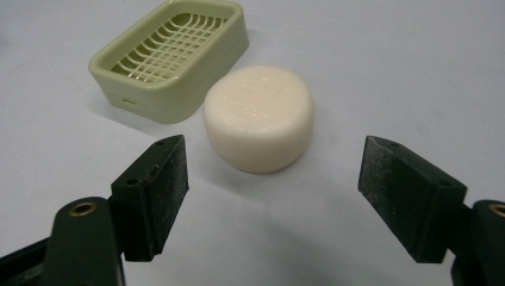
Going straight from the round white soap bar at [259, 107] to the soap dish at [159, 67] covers 0.114 metres.
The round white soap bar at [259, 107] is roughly 0.059 metres across.
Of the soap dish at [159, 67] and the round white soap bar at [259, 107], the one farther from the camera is the soap dish.
